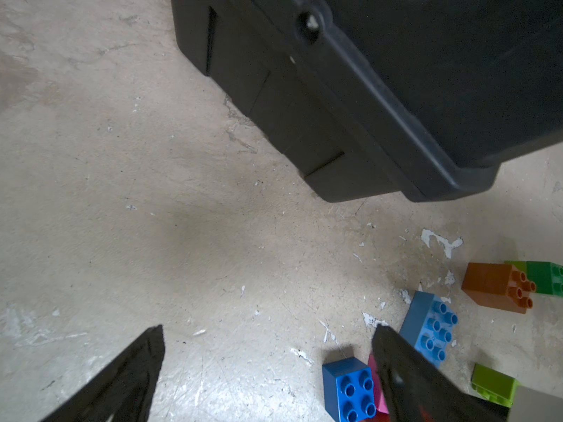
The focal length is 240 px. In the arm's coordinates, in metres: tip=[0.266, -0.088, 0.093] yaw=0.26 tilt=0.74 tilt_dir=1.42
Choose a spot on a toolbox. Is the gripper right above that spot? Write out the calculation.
Toolbox: pixel (374, 91)
Spot straight below the gripper: (232, 303)
Error right in the picture ≈ 0.032 m
Error up in the picture ≈ 0.092 m
Picture right, in the arm's axes = (cos(yaw), sin(yaw)) = (cos(0.26), sin(0.26)) = (0.966, 0.257)
Picture up, in the arm's axes = (-sin(yaw), cos(yaw)) = (-0.257, 0.966)
Move = error right × picture right + error up × picture up = 0.032 × (0.966, 0.257) + 0.092 × (-0.257, 0.966) = (0.007, 0.097) m
New position = tip + move = (0.266, -0.088) + (0.007, 0.097) = (0.273, 0.009) m
Distance to move = √(0.007² + 0.097²) = 0.097 m
Lined up (within 0.02 m)? 0.097 ≥ 0.02, so no
